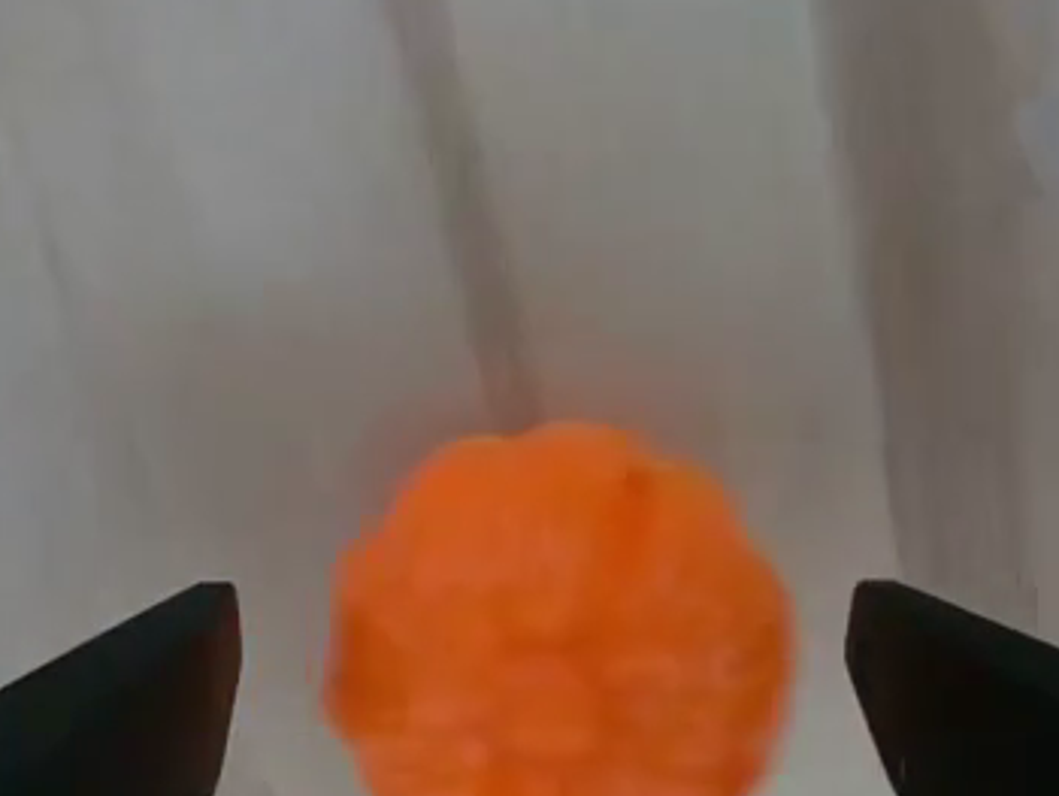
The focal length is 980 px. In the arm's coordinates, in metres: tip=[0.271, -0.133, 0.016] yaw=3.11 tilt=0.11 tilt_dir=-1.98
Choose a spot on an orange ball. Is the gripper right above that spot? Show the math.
Orange ball: pixel (561, 661)
Where the gripper would land: (555, 634)
Gap right in the picture ~ -0.001 m
Gap up in the picture ~ 0.005 m, ignoring height (the point only appears below the landing spot because of the viewpoint)
Picture right, in the arm's axes = (cos(yaw), sin(yaw)) = (cos(3.11), sin(3.11)) = (-1.000, 0.032)
Picture up, in the arm's axes = (-sin(yaw), cos(yaw)) = (-0.032, -1.000)
Move = gap right * picture right + gap up * picture up = -0.001 * (-1.000, 0.032) + 0.005 * (-0.032, -1.000) = (0.001, -0.005) m
Goal = tip + move = (0.271, -0.133) + (0.001, -0.005) = (0.272, -0.138) m
Distance to move = sqrt(0.001**2 + (-0.005)**2) = 0.005 m
Lined up (within 0.02 m)? 0.005 < 0.02, so yes
